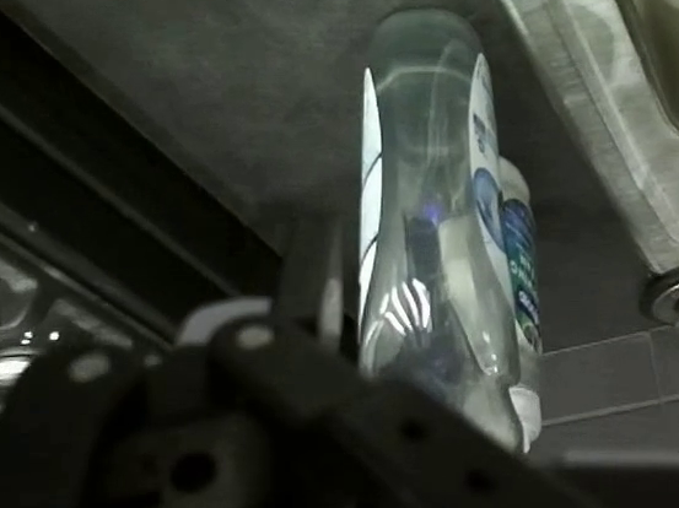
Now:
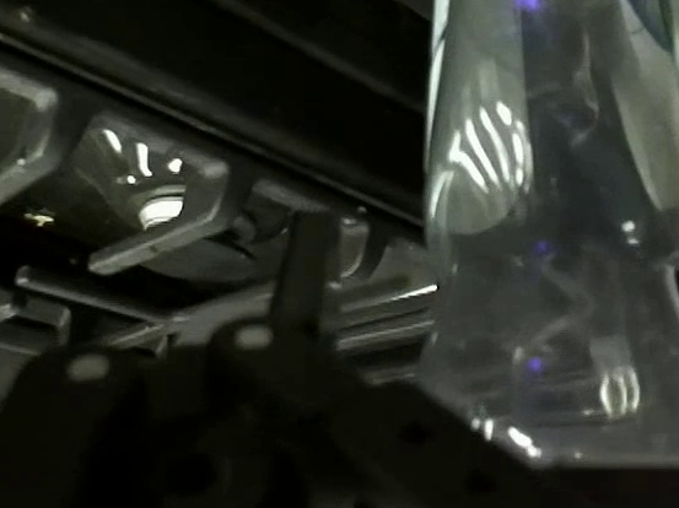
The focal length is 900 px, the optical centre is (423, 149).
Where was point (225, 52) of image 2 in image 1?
[144, 260]
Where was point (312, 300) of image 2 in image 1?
on the gripper
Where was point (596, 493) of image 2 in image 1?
on the gripper
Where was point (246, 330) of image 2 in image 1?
on the gripper
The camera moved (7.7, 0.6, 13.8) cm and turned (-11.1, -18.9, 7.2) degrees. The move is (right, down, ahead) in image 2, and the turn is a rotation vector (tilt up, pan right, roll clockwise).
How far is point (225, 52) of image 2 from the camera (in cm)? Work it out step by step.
In image 1: (144, 260)
Lens distortion: small
Without the rotation = (144, 260) rotated by (11.1, 18.9, -7.2) degrees = (455, 97)
Shift in x = 455 - 225 = 230 px
Pixels from centre = 455 - 423 = 32 px
Depth = (focal length · move right - pixels from centre · move ahead) / shift = (900 · 7.7 - 32 · 13.8) / 230 = (6930 - 441.6) / 230 = 6488.4 / 230 = 28.2 cm
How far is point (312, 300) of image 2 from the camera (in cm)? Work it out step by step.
In image 1: it moves with the camera, so can't triangulate
Depth ≈ 12.5 cm
